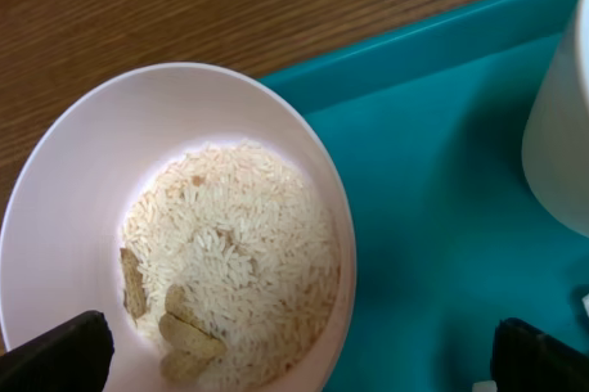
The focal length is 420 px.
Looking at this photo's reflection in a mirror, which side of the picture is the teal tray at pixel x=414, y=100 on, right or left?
left
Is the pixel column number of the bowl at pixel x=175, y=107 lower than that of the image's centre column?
yes
